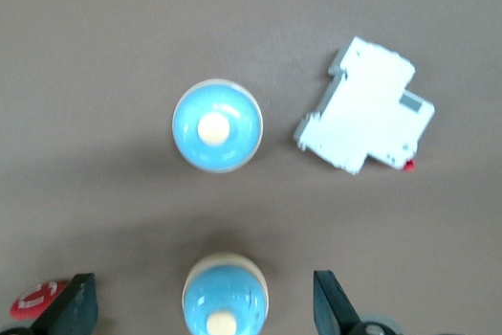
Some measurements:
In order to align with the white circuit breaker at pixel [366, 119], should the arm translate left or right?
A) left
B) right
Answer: B
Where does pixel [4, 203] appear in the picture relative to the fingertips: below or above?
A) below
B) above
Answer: B
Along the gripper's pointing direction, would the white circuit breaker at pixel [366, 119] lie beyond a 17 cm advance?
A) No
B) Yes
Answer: A
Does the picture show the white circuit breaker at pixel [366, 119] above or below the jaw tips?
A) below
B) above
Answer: B
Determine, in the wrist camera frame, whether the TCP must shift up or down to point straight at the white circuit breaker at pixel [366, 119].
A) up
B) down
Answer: A
